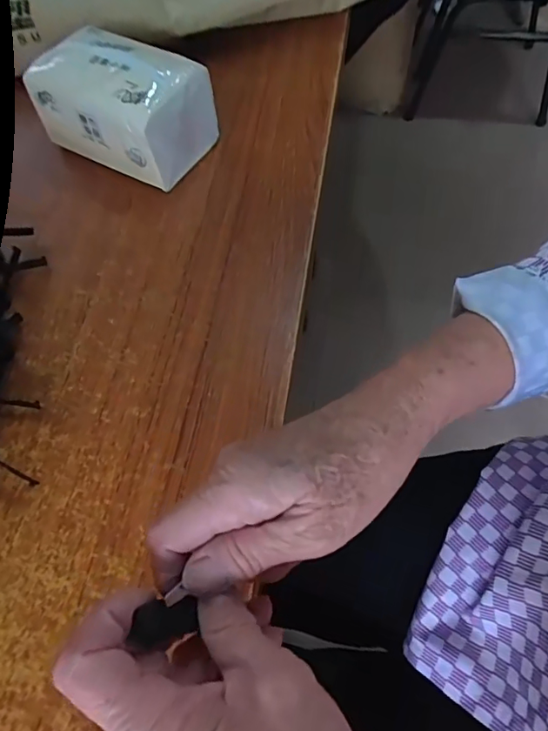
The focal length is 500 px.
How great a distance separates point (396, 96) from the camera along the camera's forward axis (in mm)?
1346

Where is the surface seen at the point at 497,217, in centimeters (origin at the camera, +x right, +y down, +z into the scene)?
(72.5, -47.7, 163.1)

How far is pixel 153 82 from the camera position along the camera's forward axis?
384mm

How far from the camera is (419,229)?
1718 mm

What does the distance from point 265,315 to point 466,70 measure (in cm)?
123.0

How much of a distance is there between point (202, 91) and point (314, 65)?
16.1cm

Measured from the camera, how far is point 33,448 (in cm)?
32.7

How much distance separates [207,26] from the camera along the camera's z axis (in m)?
0.52

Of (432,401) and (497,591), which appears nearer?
(432,401)

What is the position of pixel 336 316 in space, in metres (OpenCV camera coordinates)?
(0.129, -0.102, 1.045)

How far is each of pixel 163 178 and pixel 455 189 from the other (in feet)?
4.52

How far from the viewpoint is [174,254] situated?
0.40 m

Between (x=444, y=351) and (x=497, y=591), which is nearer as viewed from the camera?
(x=444, y=351)

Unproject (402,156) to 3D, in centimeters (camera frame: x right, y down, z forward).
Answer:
(37.5, -61.2, 147.3)

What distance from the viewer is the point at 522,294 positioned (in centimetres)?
25.8

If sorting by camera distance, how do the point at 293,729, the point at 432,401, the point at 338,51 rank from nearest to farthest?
the point at 293,729 < the point at 432,401 < the point at 338,51

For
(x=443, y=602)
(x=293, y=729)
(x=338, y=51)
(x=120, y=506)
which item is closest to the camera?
(x=293, y=729)

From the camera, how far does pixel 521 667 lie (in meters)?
0.30

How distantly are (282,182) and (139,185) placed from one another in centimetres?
12.4

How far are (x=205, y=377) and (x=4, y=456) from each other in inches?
5.44

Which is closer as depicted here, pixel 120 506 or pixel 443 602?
pixel 120 506

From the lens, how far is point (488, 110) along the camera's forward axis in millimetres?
1329

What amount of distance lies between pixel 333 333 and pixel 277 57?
1.972ft
